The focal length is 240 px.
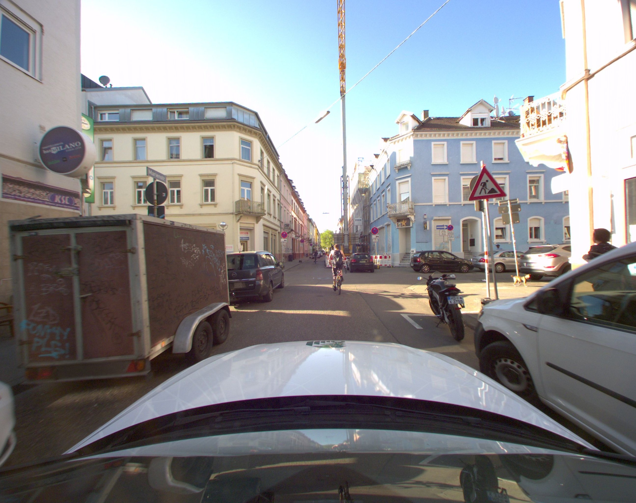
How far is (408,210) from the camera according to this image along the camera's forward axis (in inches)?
736

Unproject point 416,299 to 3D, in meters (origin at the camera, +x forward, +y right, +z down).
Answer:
(7.64, 3.02, 1.56)

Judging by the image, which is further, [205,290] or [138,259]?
[205,290]

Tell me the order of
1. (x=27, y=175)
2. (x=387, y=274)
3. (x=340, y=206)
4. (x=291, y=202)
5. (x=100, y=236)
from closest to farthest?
1. (x=100, y=236)
2. (x=27, y=175)
3. (x=387, y=274)
4. (x=340, y=206)
5. (x=291, y=202)

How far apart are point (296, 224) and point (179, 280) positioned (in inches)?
1708

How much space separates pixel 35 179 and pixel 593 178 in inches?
465

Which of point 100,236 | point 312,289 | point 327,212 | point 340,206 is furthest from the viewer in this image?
point 327,212

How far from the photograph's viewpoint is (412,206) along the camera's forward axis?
19.4 m

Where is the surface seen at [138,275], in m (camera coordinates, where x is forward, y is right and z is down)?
(2.64, -2.04, 0.28)

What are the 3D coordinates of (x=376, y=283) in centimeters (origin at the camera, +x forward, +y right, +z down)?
(1103, 251, 151)

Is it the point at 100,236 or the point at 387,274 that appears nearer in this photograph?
the point at 100,236

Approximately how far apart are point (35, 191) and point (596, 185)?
38.9 feet

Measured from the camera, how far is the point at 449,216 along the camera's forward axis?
1900 cm

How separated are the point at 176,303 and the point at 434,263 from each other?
14.9 metres

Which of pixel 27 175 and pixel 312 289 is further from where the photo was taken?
pixel 312 289

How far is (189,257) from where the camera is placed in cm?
362

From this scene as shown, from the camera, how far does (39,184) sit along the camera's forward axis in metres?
4.99

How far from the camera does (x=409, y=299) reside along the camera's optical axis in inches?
300

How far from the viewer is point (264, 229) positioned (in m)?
23.0

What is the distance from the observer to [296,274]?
1649cm

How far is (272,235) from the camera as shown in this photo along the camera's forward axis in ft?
88.0

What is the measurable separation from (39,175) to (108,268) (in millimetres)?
4667

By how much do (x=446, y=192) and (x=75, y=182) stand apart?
21319 mm
